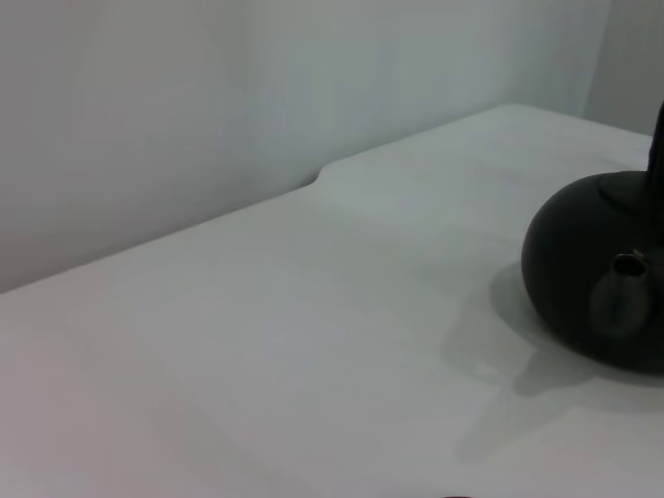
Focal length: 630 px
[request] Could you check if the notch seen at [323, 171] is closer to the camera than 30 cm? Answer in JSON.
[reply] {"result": false}
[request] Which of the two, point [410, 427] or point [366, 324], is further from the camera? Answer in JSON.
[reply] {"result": "point [366, 324]"}
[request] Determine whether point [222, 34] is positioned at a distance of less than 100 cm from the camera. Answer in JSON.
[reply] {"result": true}
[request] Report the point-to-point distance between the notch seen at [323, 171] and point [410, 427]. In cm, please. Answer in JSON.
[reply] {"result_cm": 33.0}
